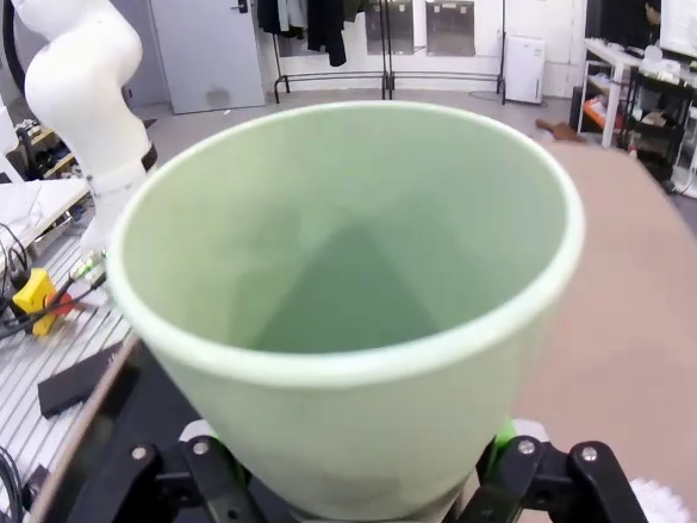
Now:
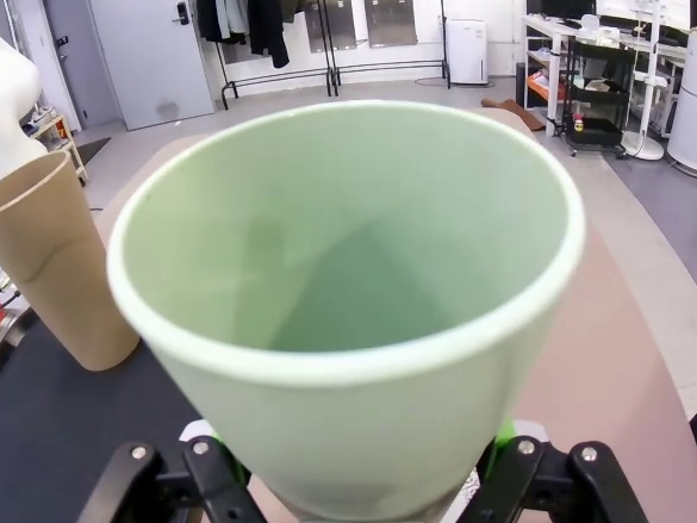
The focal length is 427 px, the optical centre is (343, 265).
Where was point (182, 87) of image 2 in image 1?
[235, 76]
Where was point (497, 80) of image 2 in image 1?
[550, 101]
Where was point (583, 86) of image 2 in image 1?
[640, 118]
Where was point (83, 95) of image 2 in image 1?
hidden
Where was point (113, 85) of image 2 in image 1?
[164, 66]
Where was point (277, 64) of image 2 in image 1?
[333, 63]
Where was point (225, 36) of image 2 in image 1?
[284, 29]
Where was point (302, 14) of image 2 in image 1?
[362, 15]
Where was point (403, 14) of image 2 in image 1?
[463, 25]
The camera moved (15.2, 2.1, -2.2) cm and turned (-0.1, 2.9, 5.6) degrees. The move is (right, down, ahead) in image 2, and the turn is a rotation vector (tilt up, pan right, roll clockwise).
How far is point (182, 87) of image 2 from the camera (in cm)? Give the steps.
Same point in image 1: (235, 76)
Lens distortion: too large to triangulate
Depth by eye ≈ 355.8 cm
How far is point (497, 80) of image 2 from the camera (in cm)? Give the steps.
Same point in image 1: (550, 101)
Lens distortion: too large to triangulate
Depth by eye ≈ 359.4 cm
